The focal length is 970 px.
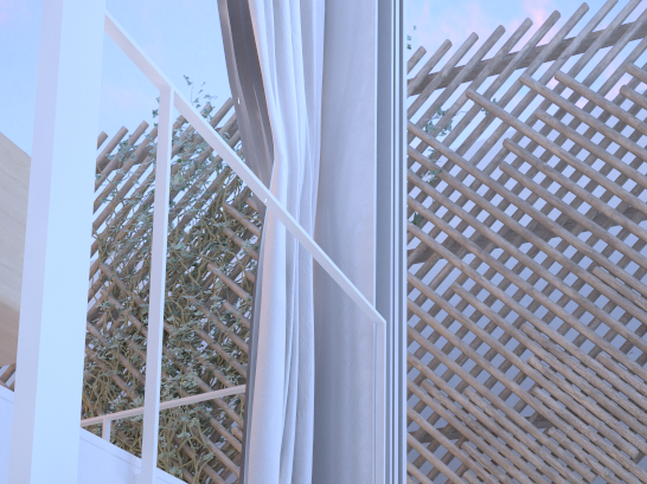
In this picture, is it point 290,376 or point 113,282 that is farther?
point 113,282

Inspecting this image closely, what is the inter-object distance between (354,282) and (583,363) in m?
1.93

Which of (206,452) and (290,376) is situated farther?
(206,452)

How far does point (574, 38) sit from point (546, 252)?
0.99m

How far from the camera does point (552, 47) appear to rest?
4.48m

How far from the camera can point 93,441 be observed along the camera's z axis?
43.6 inches

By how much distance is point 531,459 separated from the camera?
3531mm

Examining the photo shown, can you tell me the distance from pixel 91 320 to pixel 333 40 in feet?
9.23

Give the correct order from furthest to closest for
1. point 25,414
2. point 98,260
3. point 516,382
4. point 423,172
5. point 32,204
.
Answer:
1. point 98,260
2. point 423,172
3. point 516,382
4. point 32,204
5. point 25,414

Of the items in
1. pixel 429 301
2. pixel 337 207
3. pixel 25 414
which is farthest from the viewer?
pixel 429 301

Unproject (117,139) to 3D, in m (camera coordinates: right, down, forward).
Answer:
(-0.96, -0.43, 5.18)

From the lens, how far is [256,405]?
1701 millimetres

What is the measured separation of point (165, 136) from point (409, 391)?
268 cm

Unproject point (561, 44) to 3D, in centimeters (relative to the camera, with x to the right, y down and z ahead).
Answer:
(96, -73, 453)

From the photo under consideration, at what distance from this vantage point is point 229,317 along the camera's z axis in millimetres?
4381

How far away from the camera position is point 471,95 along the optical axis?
4437mm

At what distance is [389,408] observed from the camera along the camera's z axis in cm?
191

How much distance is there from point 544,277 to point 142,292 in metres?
1.79

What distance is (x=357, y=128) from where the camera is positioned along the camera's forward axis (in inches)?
85.4

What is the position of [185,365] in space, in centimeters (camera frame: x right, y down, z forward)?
(-59, 49, 432)

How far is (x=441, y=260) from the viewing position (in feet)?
18.6

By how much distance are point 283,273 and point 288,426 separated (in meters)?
0.27

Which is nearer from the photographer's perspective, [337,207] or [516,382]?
[337,207]
